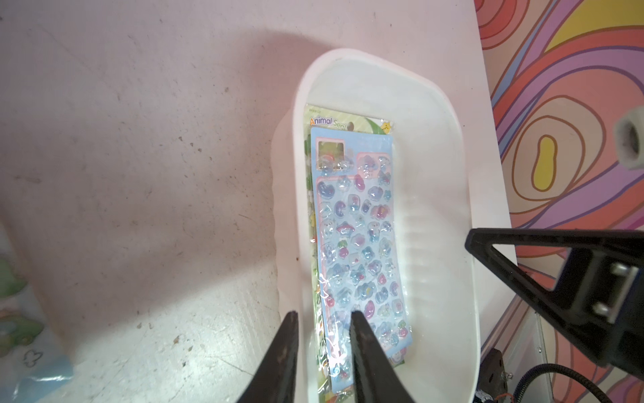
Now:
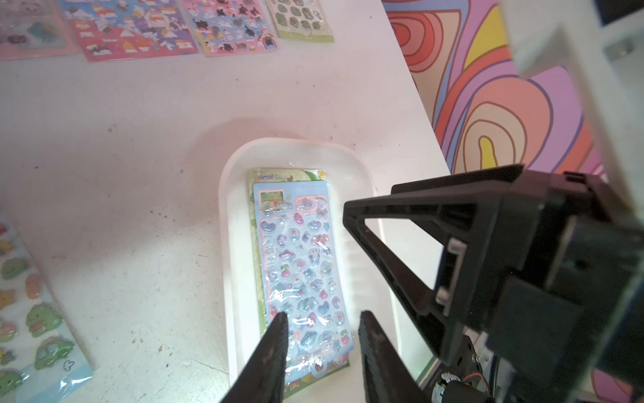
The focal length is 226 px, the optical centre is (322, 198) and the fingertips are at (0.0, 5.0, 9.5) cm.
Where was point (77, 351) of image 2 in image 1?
[50, 335]
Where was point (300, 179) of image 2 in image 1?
[362, 130]
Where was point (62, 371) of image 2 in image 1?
[22, 367]
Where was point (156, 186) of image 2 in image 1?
[191, 103]
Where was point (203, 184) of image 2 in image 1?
[253, 115]
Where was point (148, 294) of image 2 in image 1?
[165, 259]
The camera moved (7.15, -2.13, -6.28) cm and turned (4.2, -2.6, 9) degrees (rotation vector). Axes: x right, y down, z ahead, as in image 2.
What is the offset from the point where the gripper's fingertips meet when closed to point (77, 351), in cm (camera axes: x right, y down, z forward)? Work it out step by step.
In image 1: (50, 335)
Lens distortion: small, but non-square pixels can throw off triangulation
Depth by eye ≈ 16.3 cm
Right of the camera ≈ -17.7 cm
Down from the camera ≈ 10.4 cm
Offset = (right, down, depth) − fingertips = (-17.7, 10.4, 16.3) − (0.0, 5.0, 9.5) = (-17.7, 5.4, 6.8) cm
If I closed now, would that point be between the fingertips? no
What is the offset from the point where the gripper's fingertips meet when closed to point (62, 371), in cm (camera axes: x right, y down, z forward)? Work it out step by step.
In image 1: (22, 367)
Lens distortion: small
With the camera's turn undone = (22, 367) rotated by (-4.2, 2.6, -9) degrees = (61, 430)
Disparity in y = 430 − 371 = 59 px
Pixels from centre = 430 − 198 = 232 px
Depth = (focal length × move down − pixels from centre × move ahead) ÷ disparity = (226 × (-2.13) − 232 × (-6.28)) ÷ 59 = (-481.38 − (-1456.96)) ÷ 59 = 975.58 ÷ 59 = 16.5 cm
Right of the camera ≈ -19.1 cm
Down from the camera ≈ 11.9 cm
Offset = (right, down, depth) − fingertips = (-19.1, 11.9, 16.5) − (0.0, 5.0, 9.5) = (-19.1, 6.9, 7.0) cm
If I closed now, would that point be between the fingertips? no
